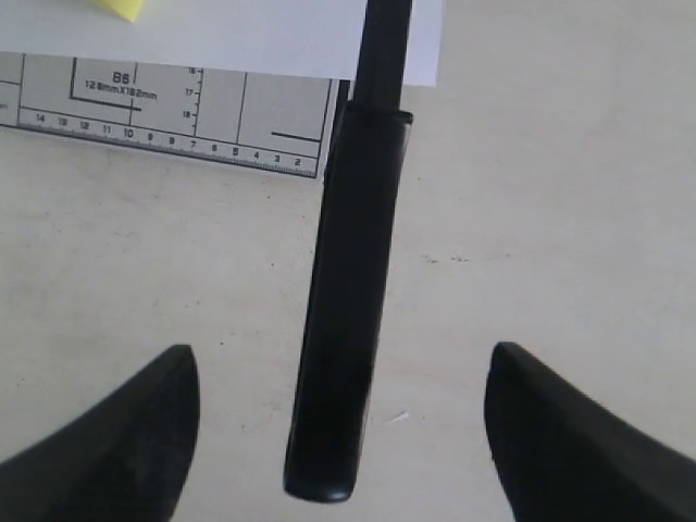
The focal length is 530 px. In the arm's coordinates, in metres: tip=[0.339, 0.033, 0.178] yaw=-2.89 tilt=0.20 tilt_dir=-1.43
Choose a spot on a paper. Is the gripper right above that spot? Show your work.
Paper: pixel (274, 37)
Spot straight below the gripper: (343, 369)
Error right in the image ~ -0.030 m
Error up in the image ~ 0.104 m
Image right, in the arm's axes = (cos(yaw), sin(yaw)) = (cos(-2.89), sin(-2.89)) = (-0.969, -0.249)
Image up, in the arm's axes = (-sin(yaw), cos(yaw)) = (0.249, -0.969)
Move = error right * image right + error up * image up = -0.030 * (-0.969, -0.249) + 0.104 * (0.249, -0.969) = (0.055, -0.093) m
New position = tip + move = (0.339, 0.033) + (0.055, -0.093) = (0.394, -0.060) m
Length of the move = sqrt(0.055**2 + (-0.093)**2) = 0.108 m
Lined up (within 0.02 m)? 0.108 >= 0.02, so no
